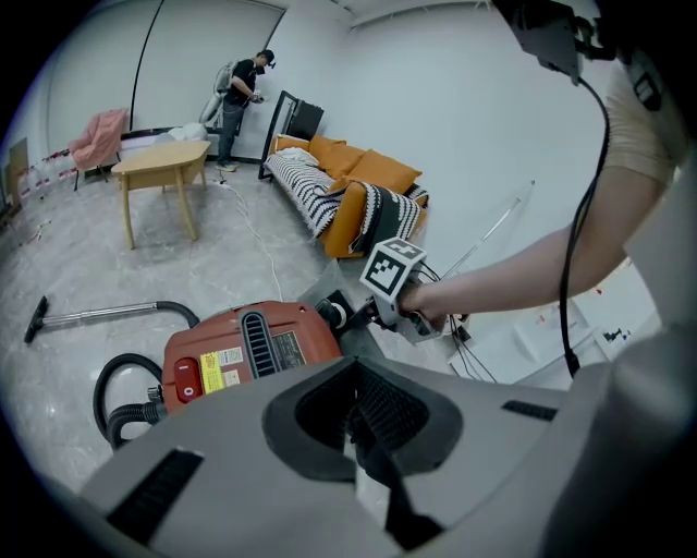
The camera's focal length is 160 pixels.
The range from the camera to the point at (x=350, y=346) is 35.0 centimeters.
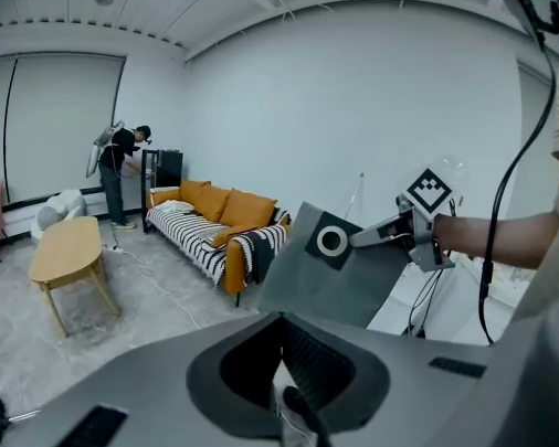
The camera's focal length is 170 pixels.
The range from the camera to the point at (x=218, y=165) is 194.6 centimeters.
